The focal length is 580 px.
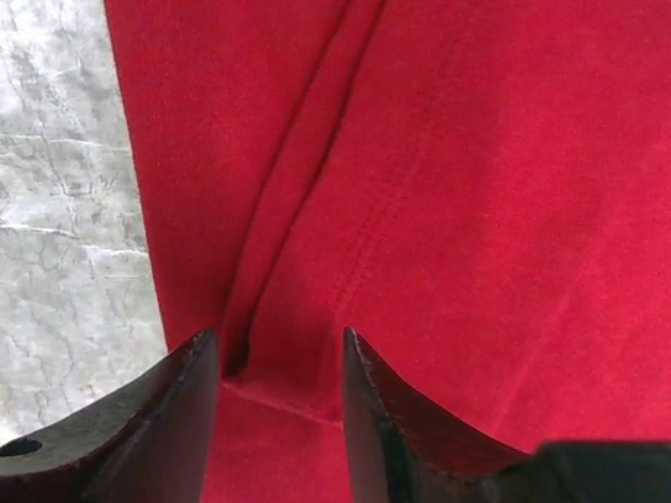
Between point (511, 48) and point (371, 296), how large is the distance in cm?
7.4

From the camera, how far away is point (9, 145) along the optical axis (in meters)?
0.13

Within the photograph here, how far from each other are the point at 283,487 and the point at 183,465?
0.10m

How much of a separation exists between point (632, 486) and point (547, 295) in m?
0.16

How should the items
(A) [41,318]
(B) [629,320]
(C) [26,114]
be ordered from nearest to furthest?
(C) [26,114] < (A) [41,318] < (B) [629,320]

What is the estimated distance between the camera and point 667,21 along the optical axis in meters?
0.15

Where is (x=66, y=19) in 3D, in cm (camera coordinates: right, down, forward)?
(-6.0, -5.2, 12.5)

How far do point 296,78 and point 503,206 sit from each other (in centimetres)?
6.8

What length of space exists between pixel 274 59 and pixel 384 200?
0.05 m

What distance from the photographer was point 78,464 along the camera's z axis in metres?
0.06

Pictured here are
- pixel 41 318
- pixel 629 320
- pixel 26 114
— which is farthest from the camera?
pixel 629 320

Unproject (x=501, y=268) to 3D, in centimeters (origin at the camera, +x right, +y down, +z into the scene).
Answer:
(4.9, 0.5, 17.3)

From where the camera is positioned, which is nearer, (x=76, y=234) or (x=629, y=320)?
(x=76, y=234)

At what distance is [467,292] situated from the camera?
0.570 ft

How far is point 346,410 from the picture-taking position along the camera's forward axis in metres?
0.14

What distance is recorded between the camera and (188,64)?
0.13 m

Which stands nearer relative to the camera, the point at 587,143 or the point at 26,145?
the point at 26,145

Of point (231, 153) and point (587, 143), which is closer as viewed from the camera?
point (231, 153)

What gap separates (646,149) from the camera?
17.1cm

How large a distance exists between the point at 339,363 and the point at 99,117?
3.75 inches

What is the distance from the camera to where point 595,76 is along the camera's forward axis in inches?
6.16

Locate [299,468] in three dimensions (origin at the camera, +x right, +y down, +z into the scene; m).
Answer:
(-0.012, 0.075, 0.193)

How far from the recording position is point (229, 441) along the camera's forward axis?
7.10 inches
